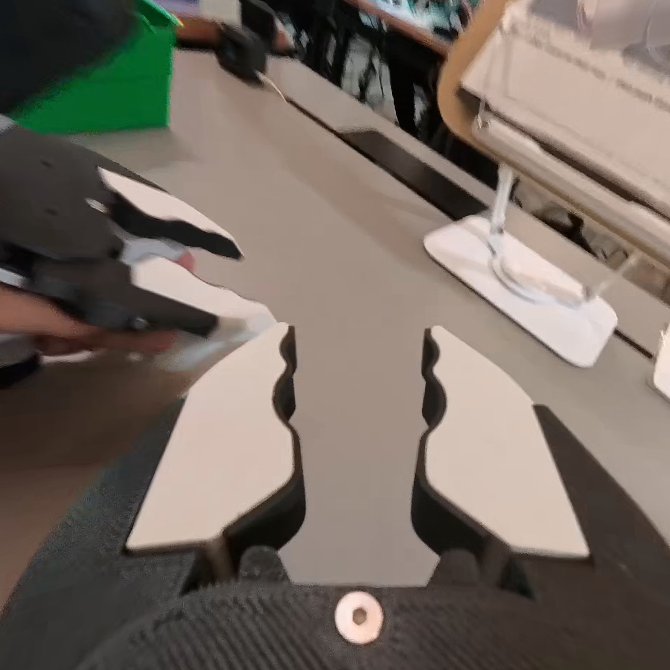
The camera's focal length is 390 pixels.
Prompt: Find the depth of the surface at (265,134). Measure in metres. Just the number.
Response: 0.536

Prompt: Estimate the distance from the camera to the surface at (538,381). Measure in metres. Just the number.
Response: 0.344

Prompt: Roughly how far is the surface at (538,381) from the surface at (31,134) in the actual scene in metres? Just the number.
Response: 0.381

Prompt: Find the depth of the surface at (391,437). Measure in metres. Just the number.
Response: 0.263

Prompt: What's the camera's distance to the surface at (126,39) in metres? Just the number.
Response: 0.118

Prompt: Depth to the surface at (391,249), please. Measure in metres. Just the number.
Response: 0.429

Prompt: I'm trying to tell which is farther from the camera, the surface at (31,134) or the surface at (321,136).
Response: surface at (321,136)

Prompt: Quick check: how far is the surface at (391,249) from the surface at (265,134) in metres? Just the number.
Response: 0.255

